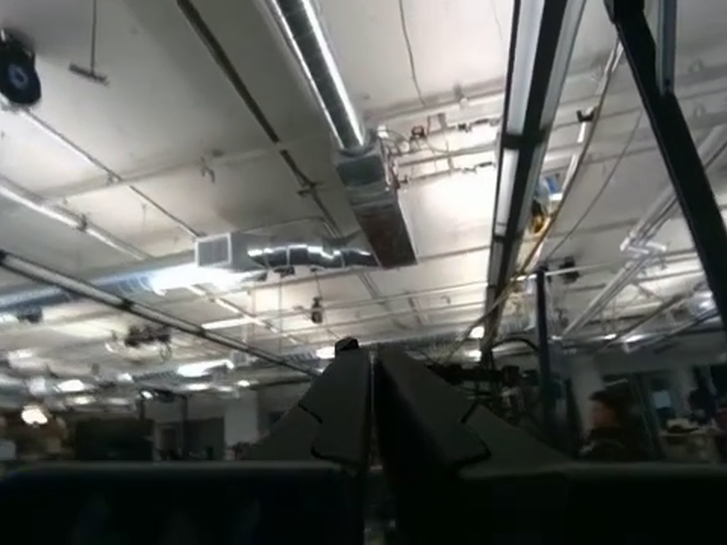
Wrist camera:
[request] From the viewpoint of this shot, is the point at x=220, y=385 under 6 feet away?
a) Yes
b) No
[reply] b)
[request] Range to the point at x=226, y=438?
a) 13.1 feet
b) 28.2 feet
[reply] a)
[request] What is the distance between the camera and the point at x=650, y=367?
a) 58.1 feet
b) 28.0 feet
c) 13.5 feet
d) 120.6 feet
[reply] c)
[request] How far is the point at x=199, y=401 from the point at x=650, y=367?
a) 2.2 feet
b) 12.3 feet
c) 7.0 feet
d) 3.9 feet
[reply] b)
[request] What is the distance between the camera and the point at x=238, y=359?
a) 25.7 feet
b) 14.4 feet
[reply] b)
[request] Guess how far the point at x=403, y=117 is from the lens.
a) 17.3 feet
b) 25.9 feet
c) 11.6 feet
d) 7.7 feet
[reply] d)
